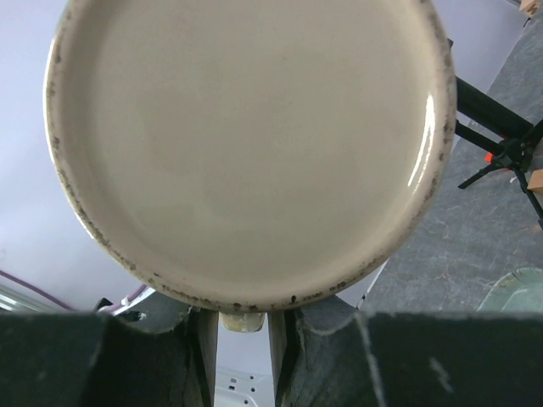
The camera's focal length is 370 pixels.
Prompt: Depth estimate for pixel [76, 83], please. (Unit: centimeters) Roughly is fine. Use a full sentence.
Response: Measured from the camera, pixel [76, 83] is 8 cm away.

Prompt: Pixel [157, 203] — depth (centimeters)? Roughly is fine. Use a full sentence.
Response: From the look of it, pixel [157, 203] is 8 cm from the camera.

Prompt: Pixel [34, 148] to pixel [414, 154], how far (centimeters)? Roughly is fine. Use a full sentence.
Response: Taking depth into account, pixel [34, 148] and pixel [414, 154] are 83 cm apart.

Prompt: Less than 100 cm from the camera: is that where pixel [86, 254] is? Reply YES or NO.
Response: YES.

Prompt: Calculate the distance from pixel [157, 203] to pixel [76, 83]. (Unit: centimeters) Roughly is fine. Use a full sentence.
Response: The actual distance between pixel [157, 203] and pixel [76, 83] is close to 3 cm.

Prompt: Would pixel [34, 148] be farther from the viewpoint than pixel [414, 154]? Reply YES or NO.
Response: YES.

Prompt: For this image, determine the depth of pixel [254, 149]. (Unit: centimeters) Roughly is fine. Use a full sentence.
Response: Pixel [254, 149] sits 8 cm from the camera.

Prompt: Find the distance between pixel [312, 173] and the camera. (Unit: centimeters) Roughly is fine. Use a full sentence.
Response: From the viewpoint of this photo, pixel [312, 173] is 9 cm away.

